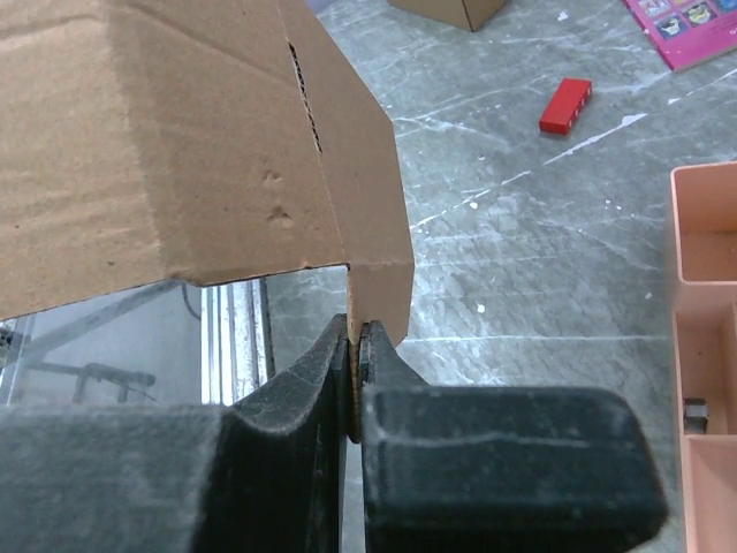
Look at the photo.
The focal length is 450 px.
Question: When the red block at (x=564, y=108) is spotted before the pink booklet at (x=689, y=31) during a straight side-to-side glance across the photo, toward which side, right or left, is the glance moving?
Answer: right

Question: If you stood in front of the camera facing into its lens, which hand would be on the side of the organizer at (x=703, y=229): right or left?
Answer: left

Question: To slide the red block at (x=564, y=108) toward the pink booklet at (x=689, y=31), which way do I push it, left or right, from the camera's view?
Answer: right

